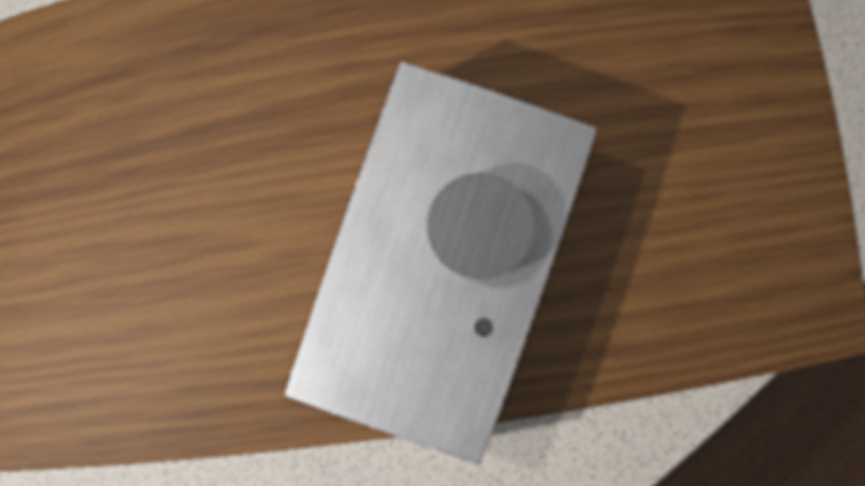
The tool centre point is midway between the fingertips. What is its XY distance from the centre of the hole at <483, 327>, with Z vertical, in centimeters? 2.6 cm
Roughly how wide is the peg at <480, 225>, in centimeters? 4.3 cm
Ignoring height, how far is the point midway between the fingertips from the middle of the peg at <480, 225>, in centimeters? 6.7 cm
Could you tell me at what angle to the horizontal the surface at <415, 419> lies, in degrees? 0°
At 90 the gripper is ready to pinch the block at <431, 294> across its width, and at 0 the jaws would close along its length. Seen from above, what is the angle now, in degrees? 69°
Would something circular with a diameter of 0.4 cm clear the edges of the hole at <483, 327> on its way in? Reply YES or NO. YES
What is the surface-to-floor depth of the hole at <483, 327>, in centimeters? 1.2 cm
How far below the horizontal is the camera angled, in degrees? 86°
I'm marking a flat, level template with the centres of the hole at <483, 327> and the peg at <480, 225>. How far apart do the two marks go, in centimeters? 4.2 cm
